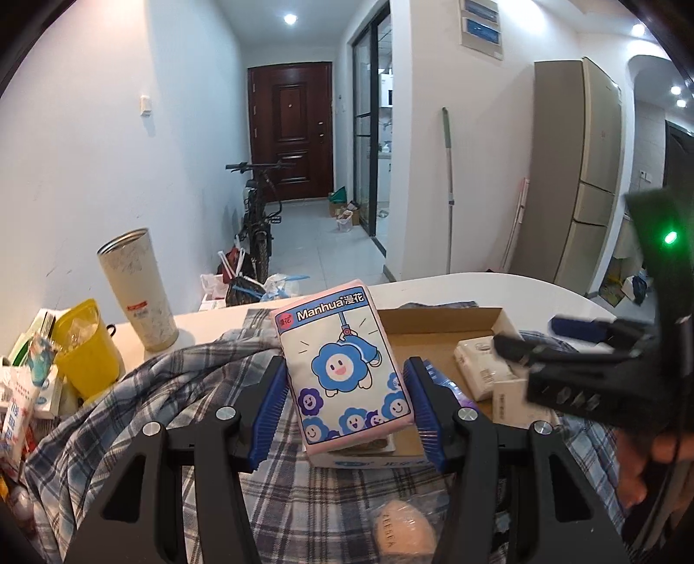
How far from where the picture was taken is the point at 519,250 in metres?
1.645

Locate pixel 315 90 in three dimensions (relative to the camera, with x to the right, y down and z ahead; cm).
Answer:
(-43.4, -288.1, 297.3)

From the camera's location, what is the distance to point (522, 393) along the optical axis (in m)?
0.182

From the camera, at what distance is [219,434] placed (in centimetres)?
6.2

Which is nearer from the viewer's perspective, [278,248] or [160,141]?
[160,141]

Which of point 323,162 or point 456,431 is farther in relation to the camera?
point 323,162

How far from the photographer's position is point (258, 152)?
3.317 m

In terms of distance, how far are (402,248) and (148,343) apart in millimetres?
1468

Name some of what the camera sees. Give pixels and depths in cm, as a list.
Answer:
- dark wood door (290, 129): 324.1 cm
- tissue pack (344, 369): 10.7 cm

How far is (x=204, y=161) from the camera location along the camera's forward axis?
1520 mm

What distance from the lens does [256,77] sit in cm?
267.2

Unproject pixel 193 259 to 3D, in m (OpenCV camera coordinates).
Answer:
(-0.895, -0.196, 1.367)

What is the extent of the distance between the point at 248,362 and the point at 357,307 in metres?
0.212

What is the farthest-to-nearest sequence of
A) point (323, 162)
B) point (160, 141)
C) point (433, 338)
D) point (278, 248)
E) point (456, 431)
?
1. point (323, 162)
2. point (278, 248)
3. point (160, 141)
4. point (433, 338)
5. point (456, 431)

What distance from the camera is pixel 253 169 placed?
5.403 ft

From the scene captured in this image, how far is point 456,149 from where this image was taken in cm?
126.0

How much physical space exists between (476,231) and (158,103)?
1955mm

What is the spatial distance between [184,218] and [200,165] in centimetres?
48.3
